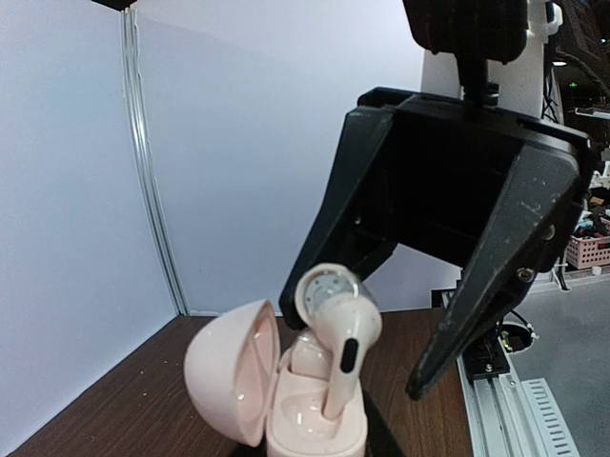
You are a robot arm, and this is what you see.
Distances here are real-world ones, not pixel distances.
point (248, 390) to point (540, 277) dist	0.789 m
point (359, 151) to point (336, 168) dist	0.010 m
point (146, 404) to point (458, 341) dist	0.582 m
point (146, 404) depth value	0.465 m
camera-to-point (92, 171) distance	0.639 m
